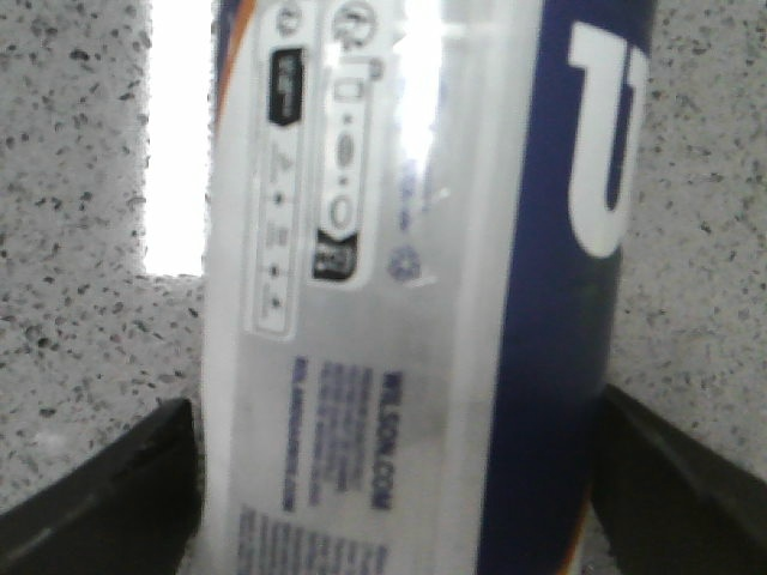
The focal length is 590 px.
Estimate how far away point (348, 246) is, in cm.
7.3
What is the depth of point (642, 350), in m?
0.16
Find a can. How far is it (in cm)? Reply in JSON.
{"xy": [424, 162], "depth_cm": 7.1}
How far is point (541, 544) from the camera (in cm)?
8.6
